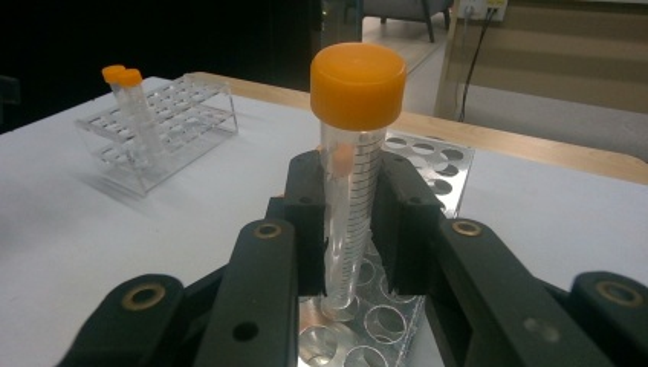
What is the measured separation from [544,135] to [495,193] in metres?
1.703

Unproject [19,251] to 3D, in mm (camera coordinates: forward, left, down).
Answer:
(302, 278, 62)

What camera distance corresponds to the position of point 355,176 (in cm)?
8.3

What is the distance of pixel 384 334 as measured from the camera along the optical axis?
15.4 centimetres

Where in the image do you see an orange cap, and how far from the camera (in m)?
(359,84), 0.065 m

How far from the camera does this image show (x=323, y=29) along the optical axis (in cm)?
156.4

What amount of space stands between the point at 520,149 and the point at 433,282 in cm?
43.8

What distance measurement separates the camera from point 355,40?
2016 mm

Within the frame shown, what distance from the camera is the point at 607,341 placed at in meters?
0.053

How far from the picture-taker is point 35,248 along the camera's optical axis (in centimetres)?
30.5

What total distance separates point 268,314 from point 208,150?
40.4 centimetres

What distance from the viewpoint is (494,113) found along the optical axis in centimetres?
191.9

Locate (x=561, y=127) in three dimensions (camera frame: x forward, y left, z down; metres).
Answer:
(1.776, -1.283, -0.300)

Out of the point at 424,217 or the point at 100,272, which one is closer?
the point at 424,217

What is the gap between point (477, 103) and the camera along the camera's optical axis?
2.047 metres

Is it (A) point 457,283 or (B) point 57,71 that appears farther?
(B) point 57,71

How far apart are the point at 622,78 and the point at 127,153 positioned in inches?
60.92

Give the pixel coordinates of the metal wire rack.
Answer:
(431, 162)

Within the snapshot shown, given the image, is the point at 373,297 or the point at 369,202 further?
the point at 373,297
